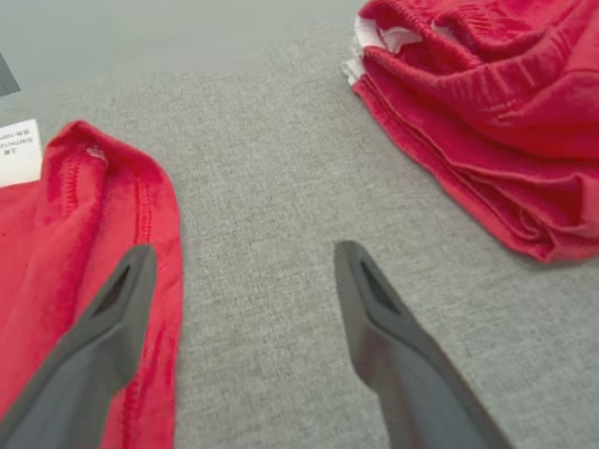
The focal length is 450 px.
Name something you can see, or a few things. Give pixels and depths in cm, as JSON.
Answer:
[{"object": "white tag", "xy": [9, 153], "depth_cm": 18.6}]

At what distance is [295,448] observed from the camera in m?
0.12

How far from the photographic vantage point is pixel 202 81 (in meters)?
0.27

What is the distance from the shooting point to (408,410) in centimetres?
7.3

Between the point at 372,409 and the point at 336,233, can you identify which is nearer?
the point at 372,409

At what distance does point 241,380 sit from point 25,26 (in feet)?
1.87

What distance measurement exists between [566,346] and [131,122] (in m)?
0.21

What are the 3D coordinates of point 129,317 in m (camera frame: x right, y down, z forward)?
(-0.033, 0.018, 0.082)

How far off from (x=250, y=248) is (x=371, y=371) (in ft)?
0.28

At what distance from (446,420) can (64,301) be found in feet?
0.41

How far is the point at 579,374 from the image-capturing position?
134 millimetres

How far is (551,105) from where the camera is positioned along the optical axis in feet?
0.50

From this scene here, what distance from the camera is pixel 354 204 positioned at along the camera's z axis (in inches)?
7.06

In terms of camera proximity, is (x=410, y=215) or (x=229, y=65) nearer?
(x=410, y=215)

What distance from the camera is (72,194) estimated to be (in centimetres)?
17.1

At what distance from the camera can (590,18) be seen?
0.17m

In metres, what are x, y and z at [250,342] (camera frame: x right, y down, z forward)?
(-0.015, 0.037, 0.138)
